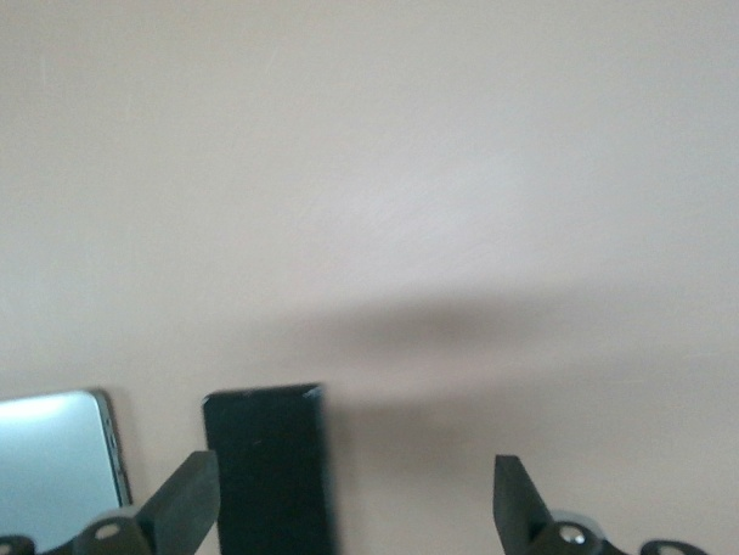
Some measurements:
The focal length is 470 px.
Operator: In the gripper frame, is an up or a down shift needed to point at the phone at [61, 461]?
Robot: down
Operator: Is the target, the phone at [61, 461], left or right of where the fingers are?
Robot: left
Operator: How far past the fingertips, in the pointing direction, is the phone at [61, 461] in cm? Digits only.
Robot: 11.9
